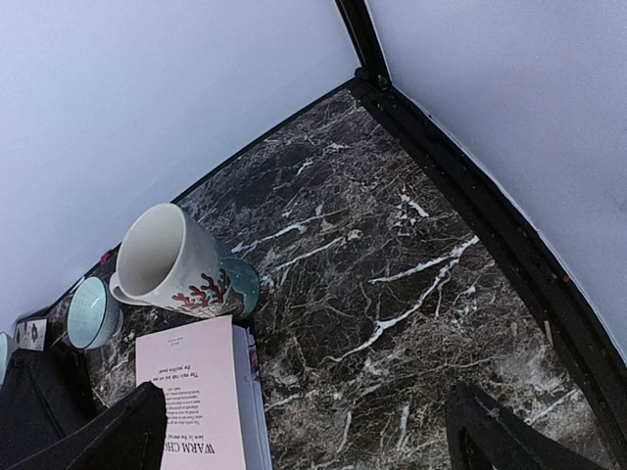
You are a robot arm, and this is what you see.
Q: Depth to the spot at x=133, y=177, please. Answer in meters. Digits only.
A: 0.48
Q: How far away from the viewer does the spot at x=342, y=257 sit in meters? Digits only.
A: 0.35
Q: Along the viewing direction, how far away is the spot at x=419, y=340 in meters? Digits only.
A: 0.29
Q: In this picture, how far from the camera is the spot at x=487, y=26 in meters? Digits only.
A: 0.21
